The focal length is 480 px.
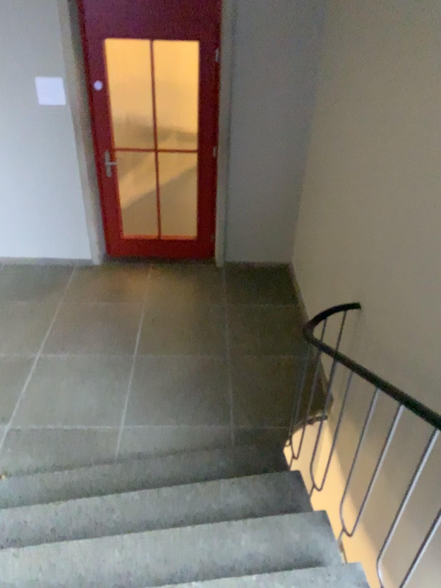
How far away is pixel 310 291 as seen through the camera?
401cm

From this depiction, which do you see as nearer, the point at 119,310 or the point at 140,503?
the point at 140,503

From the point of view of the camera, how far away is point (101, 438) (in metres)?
3.06

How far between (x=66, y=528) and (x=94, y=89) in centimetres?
333

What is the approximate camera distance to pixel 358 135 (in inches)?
111

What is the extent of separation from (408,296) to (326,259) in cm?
143

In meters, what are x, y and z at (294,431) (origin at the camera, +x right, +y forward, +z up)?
(0.43, 2.79, -0.84)

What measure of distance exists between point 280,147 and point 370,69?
1577 millimetres

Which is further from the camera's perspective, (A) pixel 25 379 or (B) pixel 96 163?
(B) pixel 96 163

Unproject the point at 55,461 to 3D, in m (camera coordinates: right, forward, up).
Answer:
(-0.97, 2.84, -1.03)

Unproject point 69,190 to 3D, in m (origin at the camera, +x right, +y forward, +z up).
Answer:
(-1.36, 4.34, 0.88)

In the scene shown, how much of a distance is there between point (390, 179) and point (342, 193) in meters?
0.81

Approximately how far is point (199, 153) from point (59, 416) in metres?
2.54

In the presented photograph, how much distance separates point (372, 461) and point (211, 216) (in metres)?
2.82

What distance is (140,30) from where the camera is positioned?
379cm

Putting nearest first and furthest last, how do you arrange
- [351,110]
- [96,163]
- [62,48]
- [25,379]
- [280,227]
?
[351,110] → [25,379] → [62,48] → [96,163] → [280,227]

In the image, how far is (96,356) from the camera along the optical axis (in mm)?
3713

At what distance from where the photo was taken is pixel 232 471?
271cm

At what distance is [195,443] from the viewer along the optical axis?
3.03 m

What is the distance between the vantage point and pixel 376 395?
2.36m

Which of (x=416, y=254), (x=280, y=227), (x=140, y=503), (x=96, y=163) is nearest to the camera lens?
(x=416, y=254)

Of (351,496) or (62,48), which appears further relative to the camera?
(62,48)

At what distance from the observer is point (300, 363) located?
2.86m
